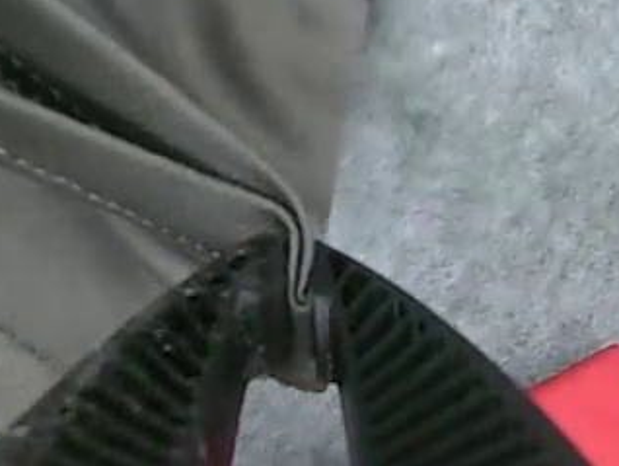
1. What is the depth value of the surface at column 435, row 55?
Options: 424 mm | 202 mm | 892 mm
202 mm
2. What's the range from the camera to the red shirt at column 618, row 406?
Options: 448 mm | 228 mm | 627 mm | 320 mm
228 mm
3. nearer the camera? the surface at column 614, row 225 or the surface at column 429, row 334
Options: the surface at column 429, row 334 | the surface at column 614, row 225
the surface at column 429, row 334
